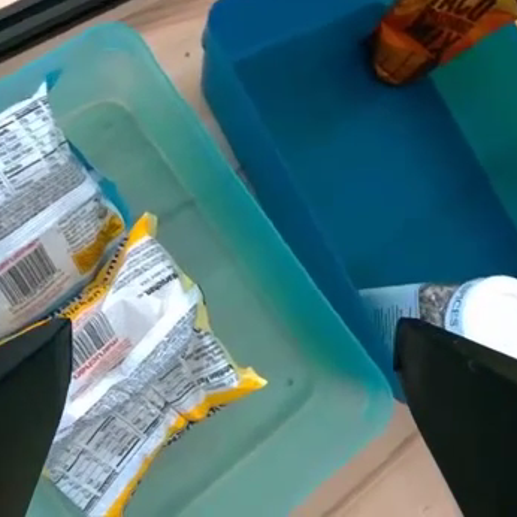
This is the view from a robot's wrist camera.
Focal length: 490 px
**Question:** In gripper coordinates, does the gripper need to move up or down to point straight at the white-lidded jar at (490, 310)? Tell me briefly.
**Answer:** Move the gripper down.

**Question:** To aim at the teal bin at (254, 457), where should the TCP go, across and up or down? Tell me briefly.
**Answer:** Slide 27 millimeters right and 165 millimeters down.

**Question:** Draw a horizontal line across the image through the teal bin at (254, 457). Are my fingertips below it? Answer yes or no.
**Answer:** No.

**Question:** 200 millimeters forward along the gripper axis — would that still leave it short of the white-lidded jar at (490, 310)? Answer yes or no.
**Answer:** no

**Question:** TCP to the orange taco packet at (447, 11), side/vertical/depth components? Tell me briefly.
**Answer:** Shift 142 millimeters right, 94 millimeters up and 224 millimeters forward.

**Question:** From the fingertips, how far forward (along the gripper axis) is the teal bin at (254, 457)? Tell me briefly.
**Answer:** 140 millimeters more.

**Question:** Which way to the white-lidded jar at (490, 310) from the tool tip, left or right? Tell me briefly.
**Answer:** It's right for the white-lidded jar at (490, 310).

